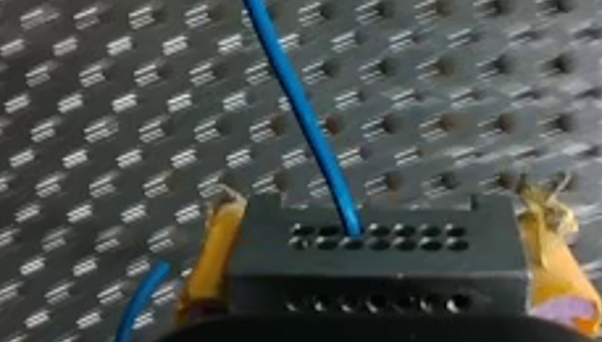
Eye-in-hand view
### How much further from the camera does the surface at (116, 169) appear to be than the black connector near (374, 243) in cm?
20.2

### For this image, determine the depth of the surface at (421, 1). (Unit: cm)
28.4

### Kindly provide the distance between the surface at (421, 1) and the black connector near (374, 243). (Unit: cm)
18.9

